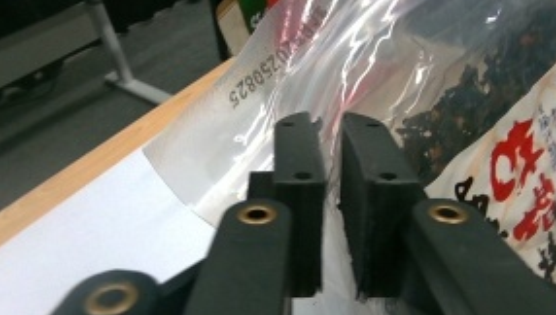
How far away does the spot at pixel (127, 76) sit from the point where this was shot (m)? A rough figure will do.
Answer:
The image puts the spot at pixel (127, 76) at a depth of 1.9 m.
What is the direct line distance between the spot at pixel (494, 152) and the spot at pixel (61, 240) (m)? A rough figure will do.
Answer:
The segment joining the spot at pixel (494, 152) and the spot at pixel (61, 240) has a length of 0.4 m.
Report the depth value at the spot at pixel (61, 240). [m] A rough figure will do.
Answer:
The camera is separated from the spot at pixel (61, 240) by 0.4 m.
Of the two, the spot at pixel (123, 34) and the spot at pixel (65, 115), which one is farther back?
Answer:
Depth comparison of the spot at pixel (123, 34) and the spot at pixel (65, 115): the farther is the spot at pixel (123, 34).
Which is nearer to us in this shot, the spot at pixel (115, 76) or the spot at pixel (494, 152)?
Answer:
The nearer to the camera, of the spot at pixel (115, 76) and the spot at pixel (494, 152), is the spot at pixel (494, 152).
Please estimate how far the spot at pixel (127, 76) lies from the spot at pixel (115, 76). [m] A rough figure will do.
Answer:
The spot at pixel (127, 76) and the spot at pixel (115, 76) sit about 0.1 m from each other.
